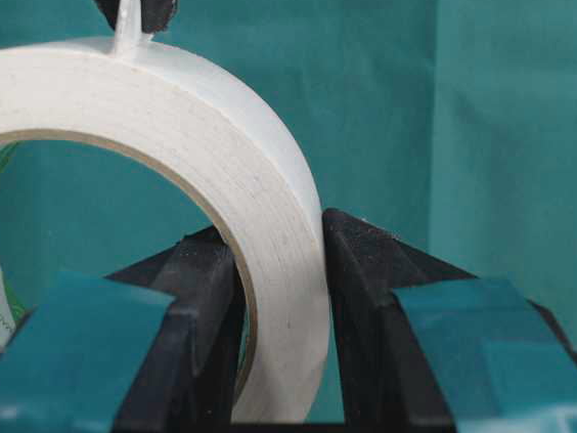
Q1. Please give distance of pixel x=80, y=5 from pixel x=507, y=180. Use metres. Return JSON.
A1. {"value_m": 0.225}

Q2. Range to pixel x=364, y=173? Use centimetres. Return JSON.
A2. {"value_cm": 32.3}

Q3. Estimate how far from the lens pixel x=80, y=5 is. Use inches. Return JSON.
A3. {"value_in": 12.0}

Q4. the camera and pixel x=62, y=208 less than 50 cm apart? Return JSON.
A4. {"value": true}

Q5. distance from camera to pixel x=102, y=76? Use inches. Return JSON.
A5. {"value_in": 4.4}

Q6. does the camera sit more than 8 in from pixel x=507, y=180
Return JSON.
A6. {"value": true}

